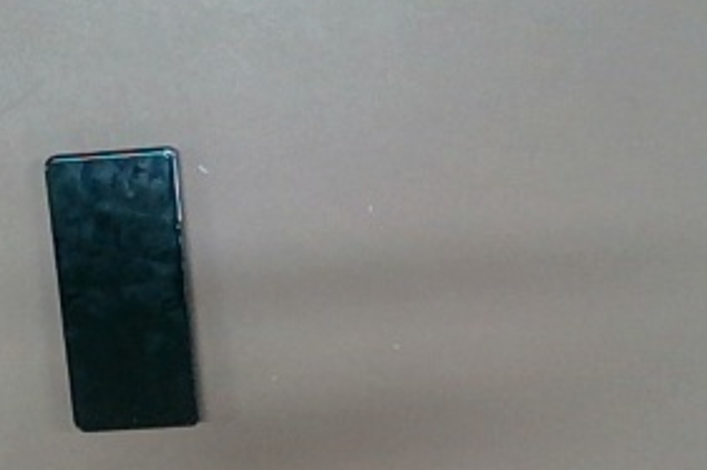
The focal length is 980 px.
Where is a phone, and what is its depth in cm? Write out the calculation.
Position in the image: (111, 202)
Endpoints: (110, 153), (134, 428)
Size in the image = sqrt((134 - 110)**2 + (428 - 153)**2) = 276 px
True size ~ 15.8 cm
Depth = focal length * true size / size in the image = 980 * 15.8 / 276 = 56.1 cm
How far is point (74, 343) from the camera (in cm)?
55.7
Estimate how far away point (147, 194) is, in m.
0.54
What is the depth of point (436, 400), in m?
0.57
